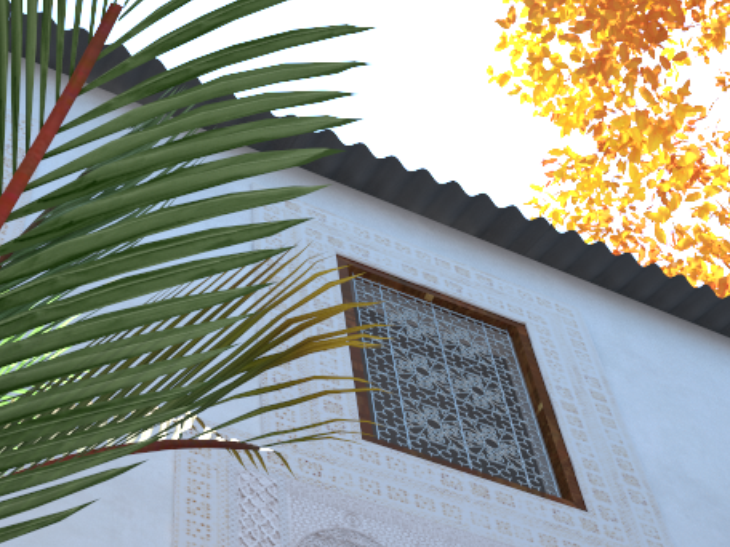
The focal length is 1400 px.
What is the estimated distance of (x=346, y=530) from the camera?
3035 millimetres

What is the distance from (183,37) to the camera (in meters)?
0.97

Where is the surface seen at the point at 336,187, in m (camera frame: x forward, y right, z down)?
(4.69, -0.09, -0.27)

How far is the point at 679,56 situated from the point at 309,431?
663 cm

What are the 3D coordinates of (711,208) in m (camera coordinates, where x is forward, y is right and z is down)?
(8.82, 2.16, -0.41)

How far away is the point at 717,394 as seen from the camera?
4.63 meters

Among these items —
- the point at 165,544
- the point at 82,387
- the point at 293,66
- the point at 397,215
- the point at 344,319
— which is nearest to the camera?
the point at 82,387

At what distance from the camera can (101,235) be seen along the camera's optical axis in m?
0.95

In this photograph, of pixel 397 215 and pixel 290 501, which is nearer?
pixel 290 501

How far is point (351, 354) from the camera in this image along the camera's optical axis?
12.3 ft

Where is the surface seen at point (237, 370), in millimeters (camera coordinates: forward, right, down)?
(1225, -109, 84)

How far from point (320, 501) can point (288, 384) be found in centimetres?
183

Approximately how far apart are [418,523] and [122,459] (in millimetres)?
692

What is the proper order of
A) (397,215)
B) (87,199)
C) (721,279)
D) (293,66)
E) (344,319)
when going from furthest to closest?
1. (721,279)
2. (397,215)
3. (344,319)
4. (87,199)
5. (293,66)

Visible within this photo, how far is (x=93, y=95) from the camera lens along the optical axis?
176 inches

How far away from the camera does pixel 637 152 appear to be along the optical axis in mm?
9590

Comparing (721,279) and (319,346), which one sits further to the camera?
(721,279)

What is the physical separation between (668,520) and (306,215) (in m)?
1.46

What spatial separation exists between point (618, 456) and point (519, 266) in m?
1.08

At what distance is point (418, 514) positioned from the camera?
10.5 ft

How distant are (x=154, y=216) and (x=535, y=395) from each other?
10.4 ft

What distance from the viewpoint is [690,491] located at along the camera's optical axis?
393cm

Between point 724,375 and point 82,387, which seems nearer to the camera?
point 82,387
